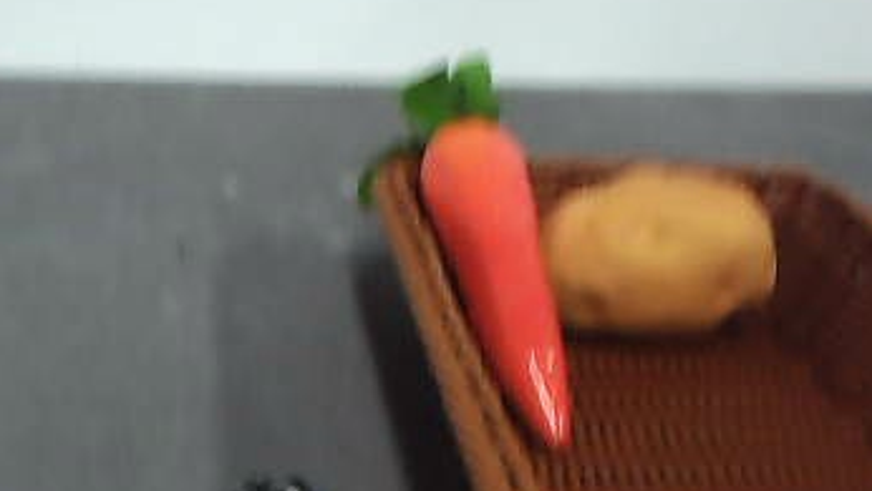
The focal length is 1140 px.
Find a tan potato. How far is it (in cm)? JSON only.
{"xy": [656, 248], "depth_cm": 41.2}
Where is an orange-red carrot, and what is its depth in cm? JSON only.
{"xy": [472, 172], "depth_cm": 42.9}
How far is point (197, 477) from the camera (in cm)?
36.3
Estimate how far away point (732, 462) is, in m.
0.377
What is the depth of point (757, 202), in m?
0.472
